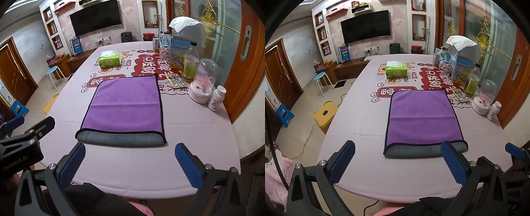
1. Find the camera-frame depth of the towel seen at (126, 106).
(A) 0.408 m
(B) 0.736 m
(A) 0.408 m
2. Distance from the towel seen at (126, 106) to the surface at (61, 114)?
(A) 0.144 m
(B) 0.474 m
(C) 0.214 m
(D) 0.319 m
(D) 0.319 m
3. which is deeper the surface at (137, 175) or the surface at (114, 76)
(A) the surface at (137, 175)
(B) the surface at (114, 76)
(B) the surface at (114, 76)
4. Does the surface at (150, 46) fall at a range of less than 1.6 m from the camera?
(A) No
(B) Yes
(B) Yes
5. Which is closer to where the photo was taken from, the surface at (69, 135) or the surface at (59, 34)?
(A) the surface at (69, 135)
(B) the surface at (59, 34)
(A) the surface at (69, 135)
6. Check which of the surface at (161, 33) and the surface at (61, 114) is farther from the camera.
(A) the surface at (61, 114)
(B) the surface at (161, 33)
(B) the surface at (161, 33)
